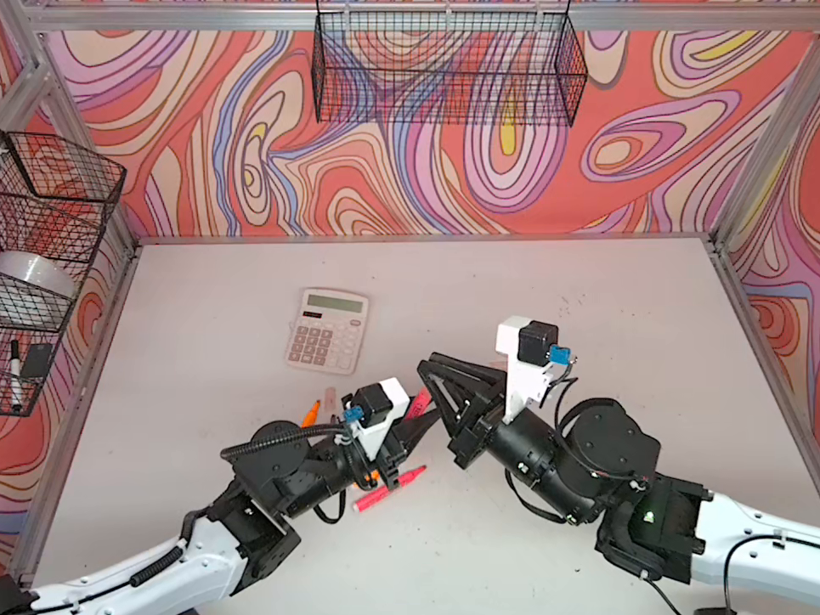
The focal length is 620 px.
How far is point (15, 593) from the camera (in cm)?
44.5
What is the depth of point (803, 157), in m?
1.057
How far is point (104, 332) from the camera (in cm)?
114.2
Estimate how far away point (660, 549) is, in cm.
51.1
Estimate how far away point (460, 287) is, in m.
1.163
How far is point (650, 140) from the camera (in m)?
1.135
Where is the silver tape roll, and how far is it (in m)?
(57, 275), 0.747 m
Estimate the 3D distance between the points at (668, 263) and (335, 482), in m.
0.886
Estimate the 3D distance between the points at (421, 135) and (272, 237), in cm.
37.0
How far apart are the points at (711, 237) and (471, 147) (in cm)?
55.4
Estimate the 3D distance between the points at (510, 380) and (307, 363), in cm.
54.8
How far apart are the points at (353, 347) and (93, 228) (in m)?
0.439
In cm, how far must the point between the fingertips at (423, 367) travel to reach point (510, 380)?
11.3
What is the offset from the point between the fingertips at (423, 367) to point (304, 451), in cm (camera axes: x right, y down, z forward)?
-11.3, 7.2, -5.9
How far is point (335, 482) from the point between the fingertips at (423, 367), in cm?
15.1
